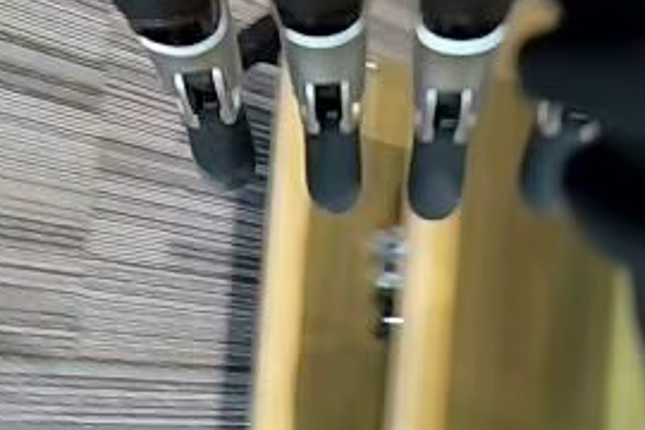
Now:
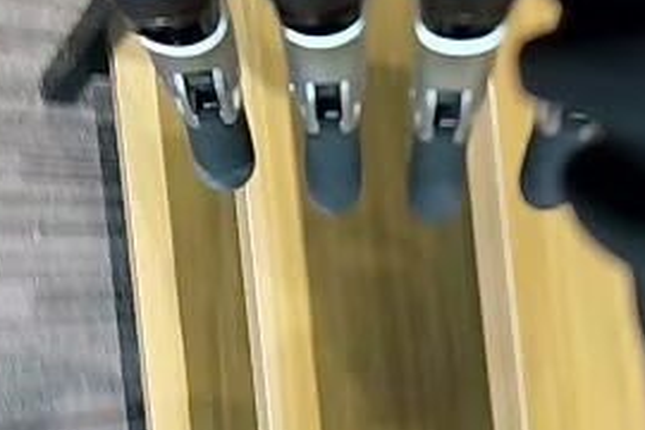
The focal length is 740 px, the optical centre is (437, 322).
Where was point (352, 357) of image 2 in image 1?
[473, 337]
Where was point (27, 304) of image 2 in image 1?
[158, 255]
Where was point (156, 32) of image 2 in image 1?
on the gripper
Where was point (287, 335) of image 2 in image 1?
[429, 308]
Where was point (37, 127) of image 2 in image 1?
hidden
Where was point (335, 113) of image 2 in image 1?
on the gripper
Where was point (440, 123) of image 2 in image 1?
on the gripper
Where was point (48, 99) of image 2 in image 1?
hidden
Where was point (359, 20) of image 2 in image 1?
on the gripper
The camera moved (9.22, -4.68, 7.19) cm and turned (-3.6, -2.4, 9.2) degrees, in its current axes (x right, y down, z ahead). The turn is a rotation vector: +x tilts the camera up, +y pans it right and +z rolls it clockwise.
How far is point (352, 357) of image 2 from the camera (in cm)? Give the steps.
Match in image 1: (473, 337)
Lens distortion: small
Corrected for the turn = (473, 337) rotated by (3.6, 2.4, -9.2) degrees = (502, 282)
Parallax in x = 502 − 352 = 150 px
Pixels from centre = 502 − 437 = 65 px
Depth = (focal length × move right − pixels from centre × move ahead) / parallax = (740 × 9.22 − 65 × 7.19) / 150 = (6822.8 − 467.35) / 150 = 6355.45 / 150 = 42.4 cm
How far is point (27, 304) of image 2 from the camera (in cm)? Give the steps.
Match in image 1: (158, 255)
Lens distortion: small
Corrected for the turn = (158, 255) rotated by (3.6, 2.4, -9.2) degrees = (181, 252)
Parallax in x = 181 − 27 = 154 px
Pixels from centre = 181 − 437 = -256 px
Depth = (focal length × move right − pixels from centre × move ahead) / parallax = (740 × 9.22 − (-256) × 7.19) / 154 = (6822.8 − (-1840.64)) / 154 = 8663.44 / 154 = 56.3 cm
